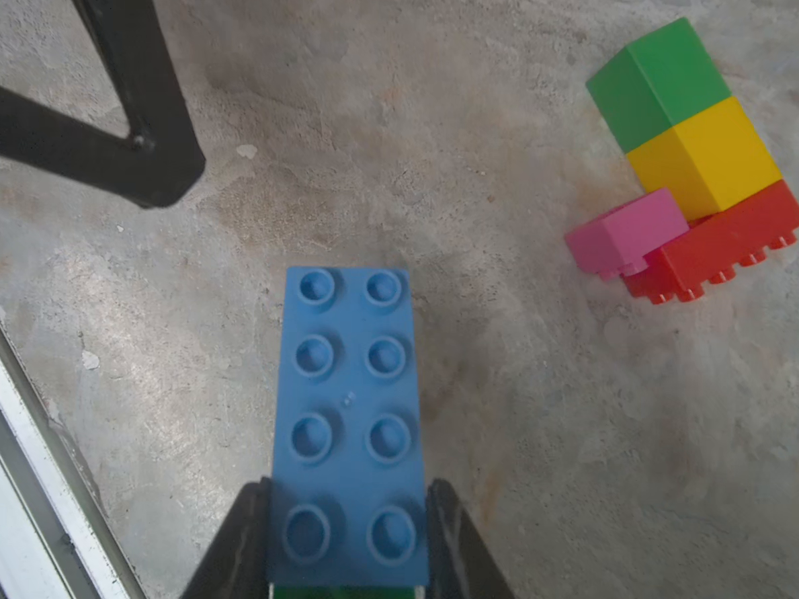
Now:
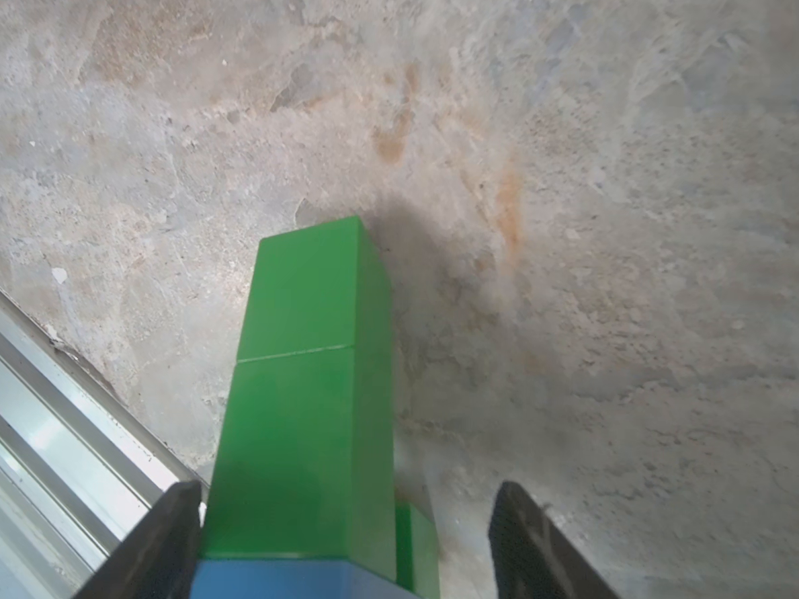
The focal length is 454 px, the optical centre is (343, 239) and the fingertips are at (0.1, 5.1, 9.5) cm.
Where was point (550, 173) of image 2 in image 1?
[521, 482]
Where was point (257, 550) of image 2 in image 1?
out of view
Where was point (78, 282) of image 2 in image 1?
[108, 377]
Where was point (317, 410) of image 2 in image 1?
out of view
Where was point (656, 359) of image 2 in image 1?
out of view
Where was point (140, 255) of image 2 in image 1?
[187, 384]
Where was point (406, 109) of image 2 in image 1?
[450, 389]
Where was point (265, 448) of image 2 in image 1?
out of view
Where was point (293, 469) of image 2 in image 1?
out of view
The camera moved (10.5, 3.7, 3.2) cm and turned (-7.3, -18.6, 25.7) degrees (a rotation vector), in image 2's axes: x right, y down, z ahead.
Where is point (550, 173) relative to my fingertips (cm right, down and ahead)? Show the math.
Match in image 1: (521, 482)
Lens distortion: small
Without the rotation = (521, 482) rotated by (7.3, 18.6, -25.7) degrees = (805, 309)
Shift in x = 805 - 550 = 255 px
Pixels from centre = 805 - 343 = 462 px
Depth = (focal length · move right - pixels from centre · move ahead) / shift = (454 · 10.5 - 462 · 3.2) / 255 = (4767 - 1478.4) / 255 = 3288.6 / 255 = 12.9 cm
Right of the camera = (x - centre x) · depth / focal length = (550 - 343) · 12.9 / 454 = 5.9 cm
Down from the camera = (y - centre y) · depth / focal length = (173 - 239) · 12.9 / 454 = -1.9 cm
Offset = (right, down, depth) - fingertips = (5.9, -1.9, 12.9) - (0.1, 5.1, 9.5) = (5.8, -7.0, 3.4) cm
Between the fingers? no
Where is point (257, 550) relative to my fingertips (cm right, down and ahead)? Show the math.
Match in image 1: out of view, so can't triangulate
Depth by eye ≈ 8.5 cm
Right of the camera ≈ -1.6 cm
Down from the camera ≈ 5.4 cm
Offset = (right, down, depth) - fingertips = (-1.6, 5.4, 8.5) - (0.1, 5.1, 9.5) = (-1.7, 0.3, -1.0) cm
Between the fingers? yes
